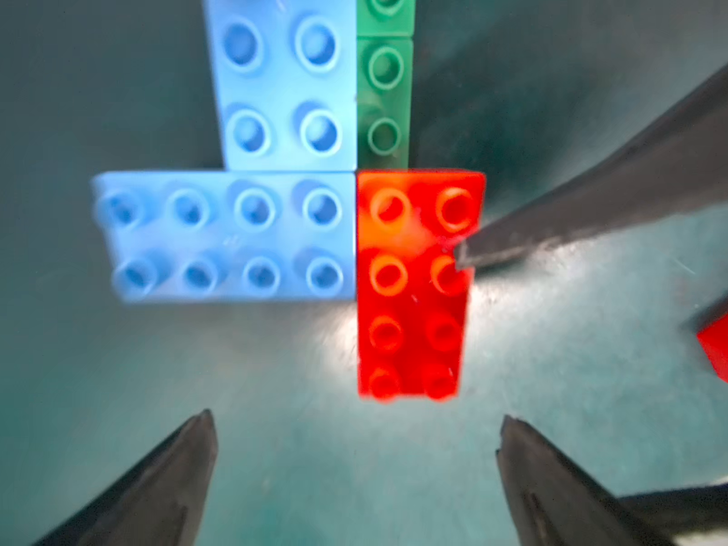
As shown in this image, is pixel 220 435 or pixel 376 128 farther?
pixel 220 435

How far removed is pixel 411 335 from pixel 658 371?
14.2 centimetres

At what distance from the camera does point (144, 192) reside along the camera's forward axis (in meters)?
0.072

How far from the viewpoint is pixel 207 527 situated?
16.5 centimetres

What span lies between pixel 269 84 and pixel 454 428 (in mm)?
156

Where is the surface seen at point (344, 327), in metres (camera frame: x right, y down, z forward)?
(-0.008, 0.022, 0.131)

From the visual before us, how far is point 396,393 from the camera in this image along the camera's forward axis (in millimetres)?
101

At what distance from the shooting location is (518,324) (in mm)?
136

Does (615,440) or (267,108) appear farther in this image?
(615,440)

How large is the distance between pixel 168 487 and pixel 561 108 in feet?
0.534

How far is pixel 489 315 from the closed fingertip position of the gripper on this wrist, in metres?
0.074

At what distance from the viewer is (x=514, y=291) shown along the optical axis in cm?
13.1

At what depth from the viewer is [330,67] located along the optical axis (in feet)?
0.214

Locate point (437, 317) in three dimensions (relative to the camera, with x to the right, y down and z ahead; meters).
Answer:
(0.022, 0.012, 0.092)

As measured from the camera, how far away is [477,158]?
11.2cm

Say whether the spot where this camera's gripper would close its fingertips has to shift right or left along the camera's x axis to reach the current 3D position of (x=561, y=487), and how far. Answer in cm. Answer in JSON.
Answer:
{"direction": "right", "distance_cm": 4.6}

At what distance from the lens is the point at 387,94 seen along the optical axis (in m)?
0.082

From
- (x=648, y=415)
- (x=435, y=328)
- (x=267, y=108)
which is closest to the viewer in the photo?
(x=267, y=108)

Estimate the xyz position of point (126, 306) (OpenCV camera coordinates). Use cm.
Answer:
(-9.6, 1.3, 12.2)

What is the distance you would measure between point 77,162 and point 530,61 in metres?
0.160

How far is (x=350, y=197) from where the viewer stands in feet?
0.248

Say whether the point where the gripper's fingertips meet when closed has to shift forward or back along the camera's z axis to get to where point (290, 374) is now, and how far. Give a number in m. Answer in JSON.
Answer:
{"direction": "forward", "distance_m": 0.041}

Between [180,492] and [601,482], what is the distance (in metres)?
0.209

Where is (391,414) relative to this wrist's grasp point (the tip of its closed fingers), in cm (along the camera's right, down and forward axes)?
(1.4, 1.5, 5.1)

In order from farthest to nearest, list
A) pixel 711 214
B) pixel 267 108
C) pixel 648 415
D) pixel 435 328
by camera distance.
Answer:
pixel 648 415, pixel 711 214, pixel 435 328, pixel 267 108

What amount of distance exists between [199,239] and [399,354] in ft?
0.213

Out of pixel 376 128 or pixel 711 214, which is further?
pixel 711 214
